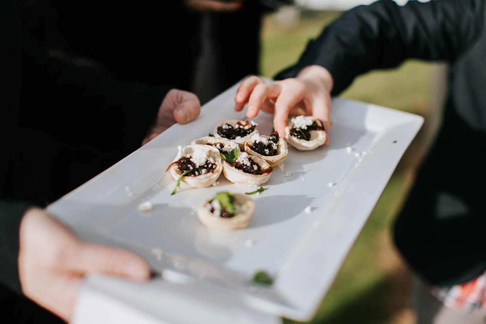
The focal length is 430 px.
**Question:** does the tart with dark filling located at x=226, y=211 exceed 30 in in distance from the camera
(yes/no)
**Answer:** no

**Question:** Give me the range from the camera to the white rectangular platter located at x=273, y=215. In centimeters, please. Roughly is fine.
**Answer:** 38 cm

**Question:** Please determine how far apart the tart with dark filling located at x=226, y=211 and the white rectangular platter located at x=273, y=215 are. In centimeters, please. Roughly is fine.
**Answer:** 5 cm

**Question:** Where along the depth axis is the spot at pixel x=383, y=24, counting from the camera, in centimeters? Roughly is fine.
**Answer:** 57 cm

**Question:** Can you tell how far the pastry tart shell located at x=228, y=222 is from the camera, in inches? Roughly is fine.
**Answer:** 14 in

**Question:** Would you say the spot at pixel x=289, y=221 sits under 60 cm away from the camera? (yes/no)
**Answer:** yes

